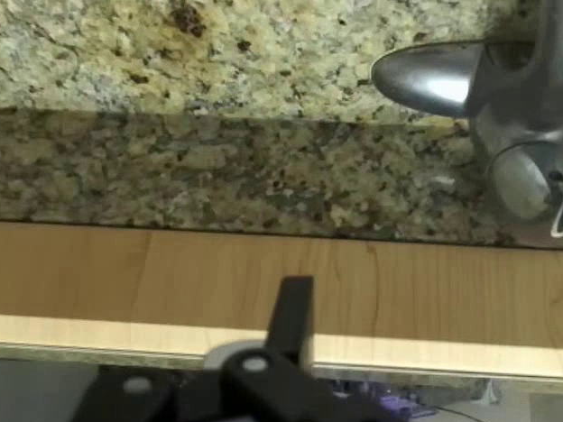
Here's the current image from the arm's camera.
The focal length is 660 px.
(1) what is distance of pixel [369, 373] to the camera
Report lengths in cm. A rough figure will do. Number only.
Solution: 34
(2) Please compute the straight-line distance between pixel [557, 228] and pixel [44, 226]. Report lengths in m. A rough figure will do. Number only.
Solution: 0.28
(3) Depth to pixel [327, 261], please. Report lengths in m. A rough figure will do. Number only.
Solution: 0.36
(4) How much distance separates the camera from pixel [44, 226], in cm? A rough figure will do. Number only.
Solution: 39
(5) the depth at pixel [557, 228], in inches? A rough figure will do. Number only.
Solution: 10
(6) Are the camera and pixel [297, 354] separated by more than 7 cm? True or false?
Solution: True.
